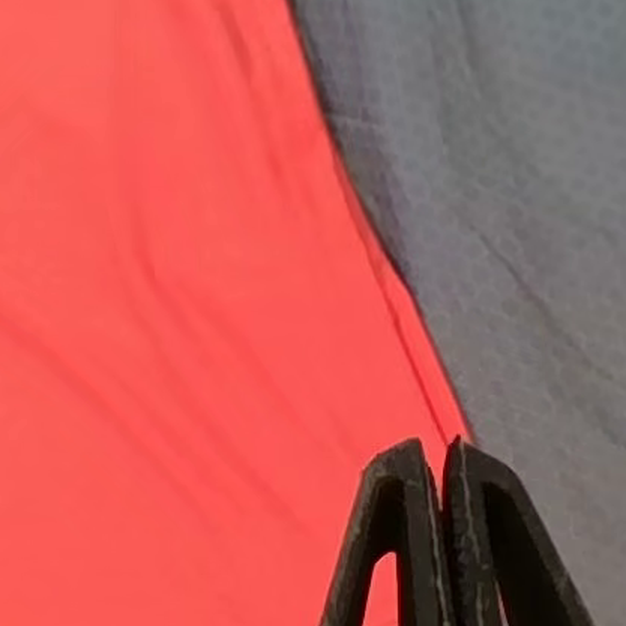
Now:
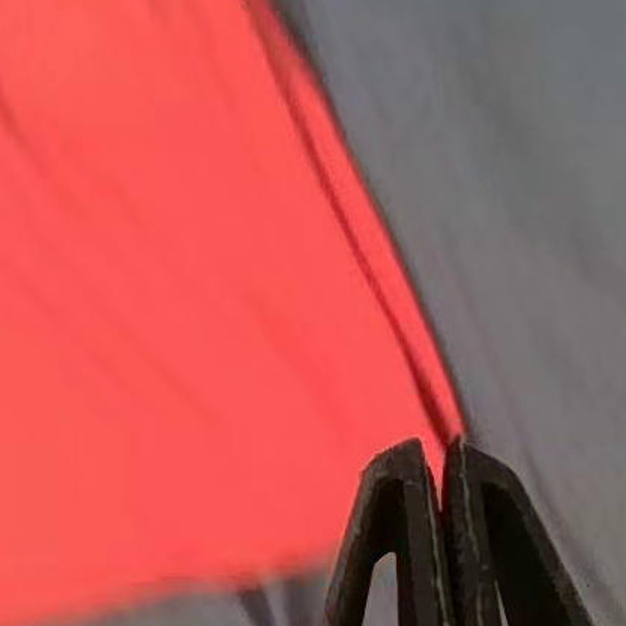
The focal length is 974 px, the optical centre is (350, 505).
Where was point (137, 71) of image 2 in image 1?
[260, 263]
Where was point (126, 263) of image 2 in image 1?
[240, 404]
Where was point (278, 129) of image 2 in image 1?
[369, 313]
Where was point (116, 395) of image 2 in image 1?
[220, 507]
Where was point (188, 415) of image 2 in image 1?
[279, 526]
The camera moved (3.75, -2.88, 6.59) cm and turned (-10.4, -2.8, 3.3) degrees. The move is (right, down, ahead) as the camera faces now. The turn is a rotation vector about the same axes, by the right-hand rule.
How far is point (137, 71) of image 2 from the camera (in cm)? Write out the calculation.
In image 1: (260, 263)
Lens distortion: small
Corrected for the turn = (260, 263) rotated by (10.4, 2.8, -3.3) degrees = (284, 70)
Parallax in x = 284 − 137 = 147 px
Pixels from centre = 284 − 350 = -66 px
Depth = (focal length × move right − pixels from centre × move ahead) ÷ parallax = (974 × 3.75 − (-66) × 6.59) ÷ 147 = (3652.5 − (-434.94)) ÷ 147 = 4087.44 ÷ 147 = 27.8 cm
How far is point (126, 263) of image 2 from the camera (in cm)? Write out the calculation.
In image 1: (240, 404)
Lens distortion: small
Corrected for the turn = (240, 404) rotated by (10.4, 2.8, -3.3) degrees = (274, 226)
Parallax in x = 274 − 126 = 148 px
Pixels from centre = 274 − 350 = -76 px
Depth = (focal length × move right − pixels from centre × move ahead) ÷ parallax = (974 × 3.75 − (-76) × 6.59) ÷ 148 = (3652.5 − (-500.84)) ÷ 148 = 4153.34 ÷ 148 = 28.1 cm
